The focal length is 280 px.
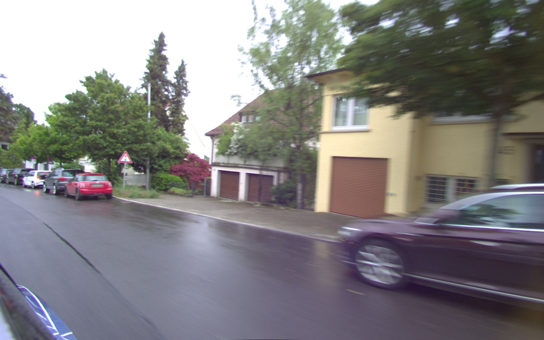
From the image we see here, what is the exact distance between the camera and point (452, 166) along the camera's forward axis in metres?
9.58

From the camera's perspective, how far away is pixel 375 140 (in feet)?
34.4

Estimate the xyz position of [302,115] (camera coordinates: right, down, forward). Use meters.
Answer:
(1.61, -2.42, 13.05)

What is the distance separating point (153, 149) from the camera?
73.0 ft

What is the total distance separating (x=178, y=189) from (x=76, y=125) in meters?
7.73

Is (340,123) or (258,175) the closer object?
(340,123)

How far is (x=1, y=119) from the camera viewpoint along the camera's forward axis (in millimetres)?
46904

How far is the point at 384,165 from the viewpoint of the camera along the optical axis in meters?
10.3

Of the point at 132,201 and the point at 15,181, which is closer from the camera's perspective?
the point at 132,201

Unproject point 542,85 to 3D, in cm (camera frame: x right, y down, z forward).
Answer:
(482, -143, 497)

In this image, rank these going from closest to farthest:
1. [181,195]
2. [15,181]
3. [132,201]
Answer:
[132,201] < [181,195] < [15,181]

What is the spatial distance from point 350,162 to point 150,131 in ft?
51.0

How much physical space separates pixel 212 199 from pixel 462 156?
14.4m

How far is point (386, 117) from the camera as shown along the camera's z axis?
10182mm

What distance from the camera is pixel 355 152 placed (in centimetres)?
1101

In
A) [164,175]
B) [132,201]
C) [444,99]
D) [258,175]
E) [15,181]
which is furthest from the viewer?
[15,181]

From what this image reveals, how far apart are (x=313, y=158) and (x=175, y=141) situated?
519 inches

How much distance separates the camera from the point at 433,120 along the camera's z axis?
10067 millimetres

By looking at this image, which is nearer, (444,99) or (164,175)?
(444,99)

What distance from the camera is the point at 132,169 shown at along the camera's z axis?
26.3 meters

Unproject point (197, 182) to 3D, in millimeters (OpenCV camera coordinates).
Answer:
(-5864, 1088, 23732)

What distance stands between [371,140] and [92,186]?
13.9 meters

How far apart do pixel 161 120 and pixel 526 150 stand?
25.9m
